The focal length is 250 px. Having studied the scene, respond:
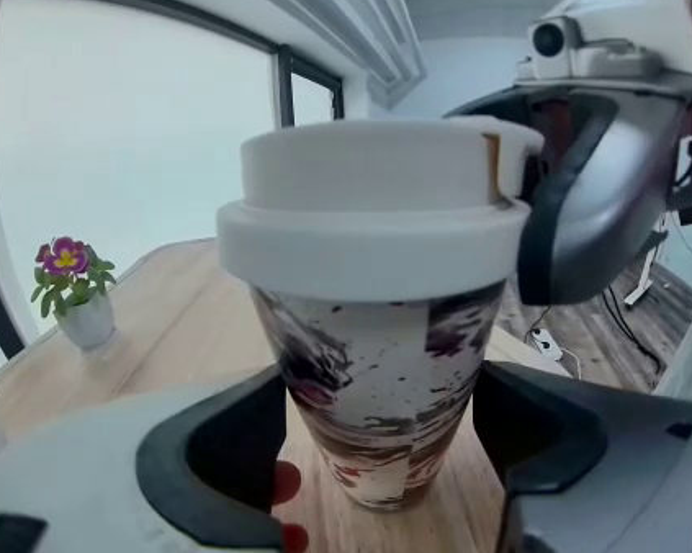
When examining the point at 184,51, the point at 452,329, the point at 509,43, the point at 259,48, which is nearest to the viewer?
the point at 452,329

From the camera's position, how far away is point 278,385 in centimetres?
10.5

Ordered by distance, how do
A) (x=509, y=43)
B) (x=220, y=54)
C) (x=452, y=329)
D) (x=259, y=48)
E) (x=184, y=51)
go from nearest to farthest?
(x=452, y=329)
(x=184, y=51)
(x=220, y=54)
(x=259, y=48)
(x=509, y=43)

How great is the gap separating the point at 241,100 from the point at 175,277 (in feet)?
4.164

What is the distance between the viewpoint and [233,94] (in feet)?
3.720

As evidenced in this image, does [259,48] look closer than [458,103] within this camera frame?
Yes

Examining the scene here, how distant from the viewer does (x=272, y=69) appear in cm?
131.4

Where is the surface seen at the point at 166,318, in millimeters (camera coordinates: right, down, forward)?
(-283, 70, 352)

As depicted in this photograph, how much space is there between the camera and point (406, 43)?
157.8 cm

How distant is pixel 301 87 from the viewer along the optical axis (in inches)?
62.64

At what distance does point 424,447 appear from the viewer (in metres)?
0.093

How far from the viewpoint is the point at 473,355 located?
71mm

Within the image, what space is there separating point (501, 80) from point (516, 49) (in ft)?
1.560

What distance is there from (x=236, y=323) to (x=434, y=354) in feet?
1.077

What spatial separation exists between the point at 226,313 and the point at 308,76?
6.663 ft

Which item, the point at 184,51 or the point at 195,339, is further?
the point at 184,51

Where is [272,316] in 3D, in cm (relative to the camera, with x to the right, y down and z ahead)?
(-2.2, 1.2, 7.2)

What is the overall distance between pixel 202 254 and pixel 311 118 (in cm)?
172.5

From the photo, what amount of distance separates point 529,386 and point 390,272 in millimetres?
66

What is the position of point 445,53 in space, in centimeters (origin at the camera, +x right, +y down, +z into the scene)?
(116.0, -272.6, 214.0)

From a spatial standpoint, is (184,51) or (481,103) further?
(184,51)

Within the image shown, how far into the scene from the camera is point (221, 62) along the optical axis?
1000mm

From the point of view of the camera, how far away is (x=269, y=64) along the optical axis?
4.225 ft
